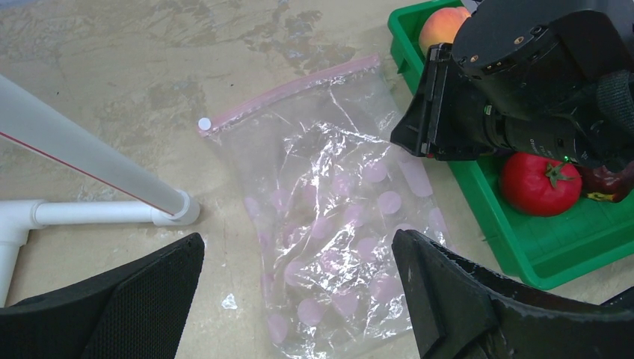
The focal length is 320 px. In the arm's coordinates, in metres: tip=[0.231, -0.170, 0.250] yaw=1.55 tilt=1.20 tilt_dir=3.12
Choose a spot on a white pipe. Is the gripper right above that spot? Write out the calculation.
White pipe: pixel (34, 125)
Spot straight below the gripper: (309, 275)
Error right in the picture ≈ -0.136 m
Error up in the picture ≈ 0.052 m
Picture right, in the arm's axes = (cos(yaw), sin(yaw)) = (cos(1.55), sin(1.55)) = (0.021, 1.000)
Picture up, in the arm's axes = (-sin(yaw), cos(yaw)) = (-1.000, 0.021)
Move = error right · picture right + error up · picture up = -0.136 · (0.021, 1.000) + 0.052 · (-1.000, 0.021) = (-0.055, -0.135) m
Goal = tip + move = (0.231, -0.170) + (-0.055, -0.135) = (0.176, -0.305) m
Length of the move = √((-0.055)² + (-0.135)²) = 0.146 m
Lined up (within 0.02 m)? 0.146 ≥ 0.02, so no
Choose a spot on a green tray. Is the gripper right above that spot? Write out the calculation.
Green tray: pixel (549, 250)
Spot straight below the gripper: (309, 275)
Error right in the picture ≈ 0.291 m
Error up in the picture ≈ 0.029 m
Picture right, in the arm's axes = (cos(yaw), sin(yaw)) = (cos(1.55), sin(1.55)) = (0.021, 1.000)
Picture up, in the arm's axes = (-sin(yaw), cos(yaw)) = (-1.000, 0.021)
Move = error right · picture right + error up · picture up = 0.291 · (0.021, 1.000) + 0.029 · (-1.000, 0.021) = (-0.023, 0.292) m
Goal = tip + move = (0.231, -0.170) + (-0.023, 0.292) = (0.208, 0.122) m
Length of the move = √((-0.023)² + 0.292²) = 0.293 m
Lined up (within 0.02 m)? 0.293 ≥ 0.02, so no
